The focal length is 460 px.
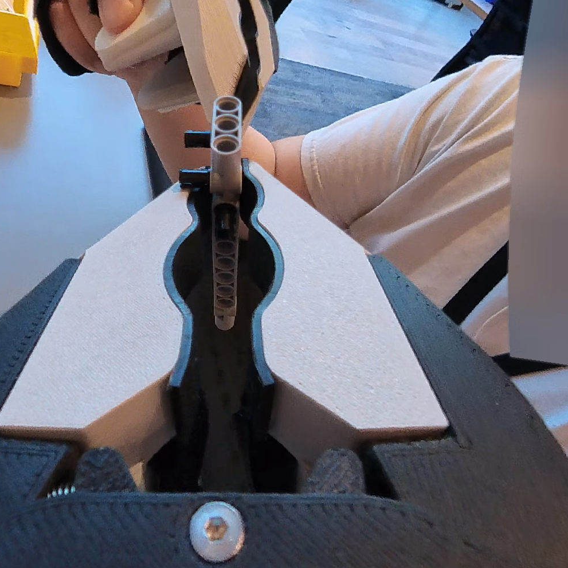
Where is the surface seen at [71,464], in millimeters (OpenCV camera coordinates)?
(-29, 23, 63)

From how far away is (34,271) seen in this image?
39.7 cm

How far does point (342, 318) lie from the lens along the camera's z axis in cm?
8.5

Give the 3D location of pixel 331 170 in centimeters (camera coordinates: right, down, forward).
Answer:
(4.1, -10.8, 42.0)

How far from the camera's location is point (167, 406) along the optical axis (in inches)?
2.86

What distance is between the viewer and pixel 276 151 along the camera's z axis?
1.478 feet

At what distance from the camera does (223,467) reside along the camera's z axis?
0.368m

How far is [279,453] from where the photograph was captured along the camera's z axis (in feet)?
1.282

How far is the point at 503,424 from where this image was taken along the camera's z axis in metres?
0.073

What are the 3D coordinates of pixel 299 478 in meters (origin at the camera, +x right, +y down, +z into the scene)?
(0.008, 0.143, 0.387)

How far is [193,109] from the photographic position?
0.336m

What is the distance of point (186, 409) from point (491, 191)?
0.286 meters

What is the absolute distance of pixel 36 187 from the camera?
44.6 cm
